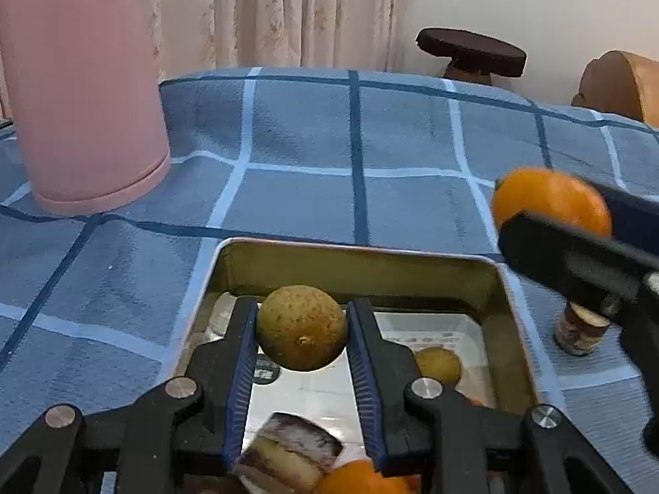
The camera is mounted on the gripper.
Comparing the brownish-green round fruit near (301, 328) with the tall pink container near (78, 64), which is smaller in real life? The brownish-green round fruit
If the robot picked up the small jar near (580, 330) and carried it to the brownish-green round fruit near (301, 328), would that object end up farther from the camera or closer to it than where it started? Closer
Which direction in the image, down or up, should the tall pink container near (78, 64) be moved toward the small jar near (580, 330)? Down
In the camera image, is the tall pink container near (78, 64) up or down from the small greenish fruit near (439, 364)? Up
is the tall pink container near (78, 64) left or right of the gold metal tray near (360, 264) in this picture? Left
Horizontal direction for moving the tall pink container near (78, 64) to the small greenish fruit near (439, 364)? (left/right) Right
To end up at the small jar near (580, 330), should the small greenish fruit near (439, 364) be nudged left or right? Right
